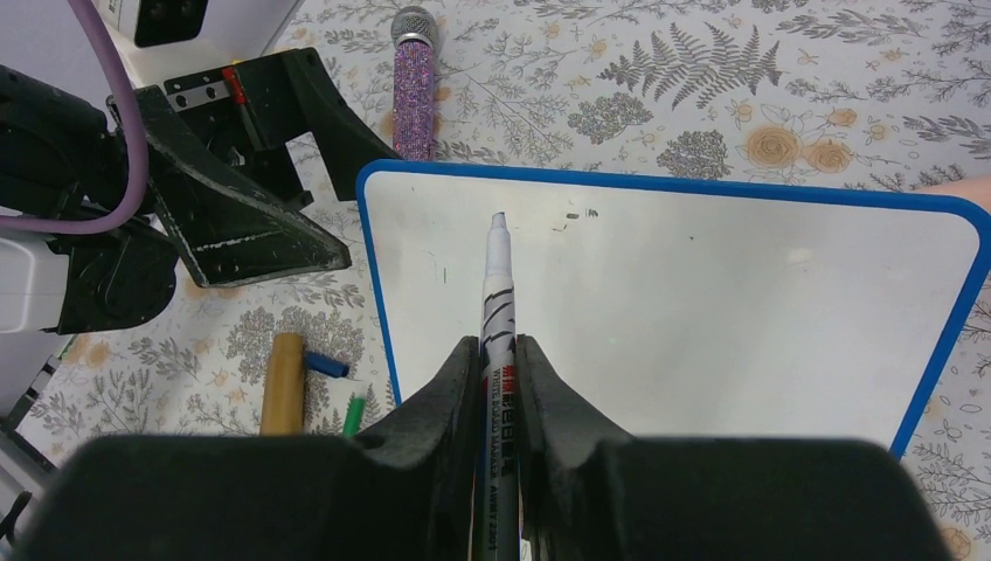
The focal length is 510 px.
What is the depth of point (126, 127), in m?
0.22
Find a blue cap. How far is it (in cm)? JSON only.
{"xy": [321, 362], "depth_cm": 44.4}
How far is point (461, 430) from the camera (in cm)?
8.7
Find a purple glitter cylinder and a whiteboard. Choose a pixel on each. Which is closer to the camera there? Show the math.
Purple glitter cylinder: pixel (414, 53), depth: about 50.7 cm
Whiteboard: pixel (737, 309), depth: about 24.7 cm
Depths: 24.7 < 50.7
Answer: whiteboard
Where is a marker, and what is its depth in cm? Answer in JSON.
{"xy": [497, 493], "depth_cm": 10.8}
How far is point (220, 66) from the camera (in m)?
0.29
